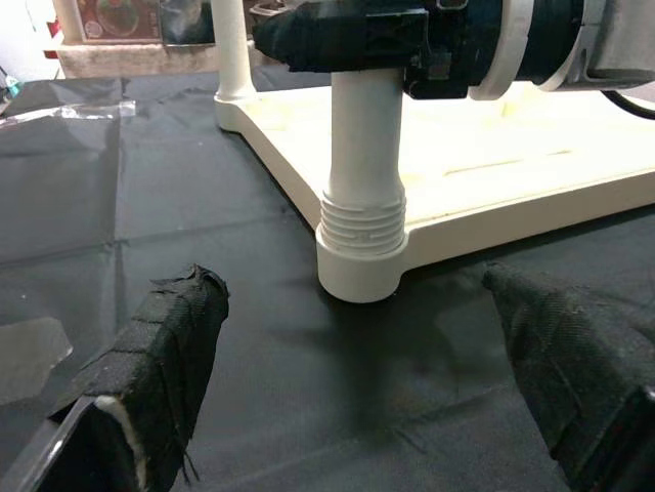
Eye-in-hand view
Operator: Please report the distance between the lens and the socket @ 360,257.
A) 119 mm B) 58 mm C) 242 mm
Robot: C
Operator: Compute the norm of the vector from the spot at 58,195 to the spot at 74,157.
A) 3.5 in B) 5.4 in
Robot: A
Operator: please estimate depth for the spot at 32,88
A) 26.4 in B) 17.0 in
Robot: A
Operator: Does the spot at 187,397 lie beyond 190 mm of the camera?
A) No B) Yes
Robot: A
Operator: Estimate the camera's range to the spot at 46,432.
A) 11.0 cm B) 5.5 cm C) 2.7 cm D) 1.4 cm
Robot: B
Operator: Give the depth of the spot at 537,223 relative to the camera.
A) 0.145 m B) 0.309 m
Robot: B
